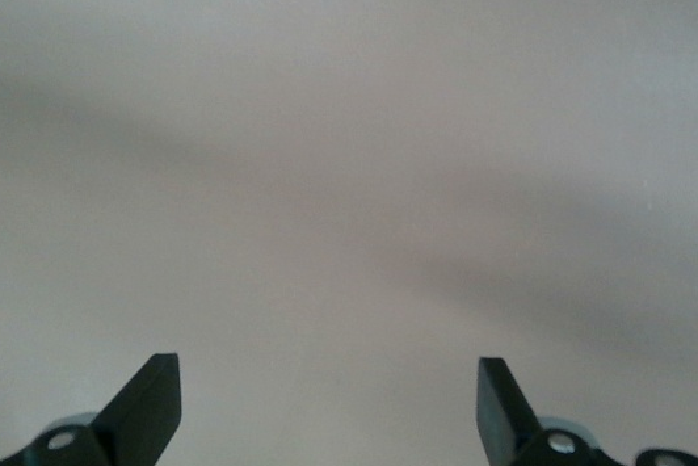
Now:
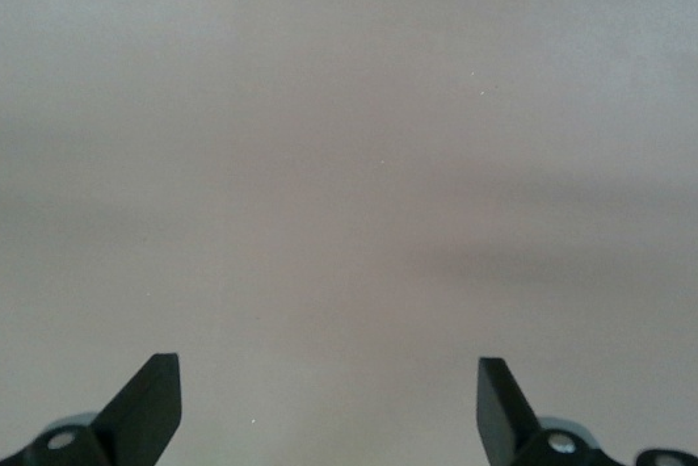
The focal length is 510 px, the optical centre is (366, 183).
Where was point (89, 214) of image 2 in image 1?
[190, 238]
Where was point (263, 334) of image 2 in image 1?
[340, 401]
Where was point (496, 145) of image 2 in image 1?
[651, 266]
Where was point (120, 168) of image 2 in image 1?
[233, 198]
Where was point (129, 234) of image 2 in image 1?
[225, 267]
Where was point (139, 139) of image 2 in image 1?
[261, 174]
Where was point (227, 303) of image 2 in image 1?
[310, 362]
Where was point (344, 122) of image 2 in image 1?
[488, 205]
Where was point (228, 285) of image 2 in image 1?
[317, 343]
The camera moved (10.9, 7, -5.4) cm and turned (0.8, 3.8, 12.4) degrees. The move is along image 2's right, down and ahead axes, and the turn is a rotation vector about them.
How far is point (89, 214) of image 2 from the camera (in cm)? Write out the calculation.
Same point in image 1: (190, 238)
Lens distortion: small
Corrected for the turn = (190, 238) rotated by (-0.8, -3.8, -12.4) degrees = (168, 288)
Shift in x = 168 - 89 = 79 px
Pixels from centre = 168 - 366 = -198 px
Depth = (focal length * move right - pixels from centre * move ahead) / shift = (510 * 10.9 - (-198) * (-5.4)) / 79 = (5559 - 1069.2) / 79 = 4489.8 / 79 = 56.8 cm
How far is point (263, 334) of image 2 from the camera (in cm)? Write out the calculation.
Same point in image 1: (340, 401)
Lens distortion: small
Corrected for the turn = (340, 401) rotated by (-0.8, -3.8, -12.4) degrees = (355, 414)
Shift in x = 355 - 263 = 92 px
Pixels from centre = 355 - 366 = -11 px
Depth = (focal length * move right - pixels from centre * move ahead) / shift = (510 * 10.9 - (-11) * (-5.4)) / 92 = (5559 - 59.4) / 92 = 5499.6 / 92 = 59.8 cm
